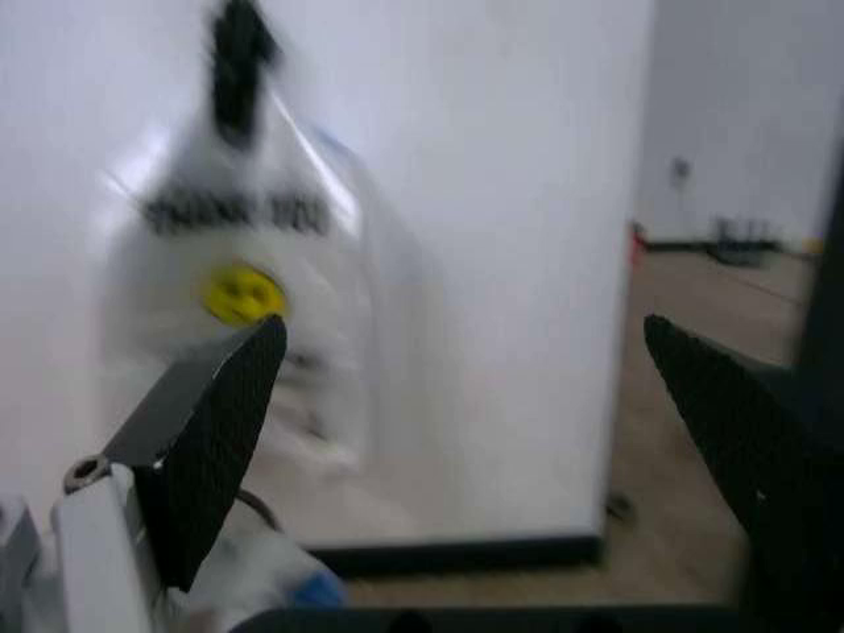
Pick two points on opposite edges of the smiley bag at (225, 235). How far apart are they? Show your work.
Physical size ≈ 28.5 cm
Endpoints: (95, 235), (361, 235)
Size in the image = 361 - 95 = 266 px
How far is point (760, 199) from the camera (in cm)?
271.9
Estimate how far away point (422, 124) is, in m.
0.542
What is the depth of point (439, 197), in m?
0.563
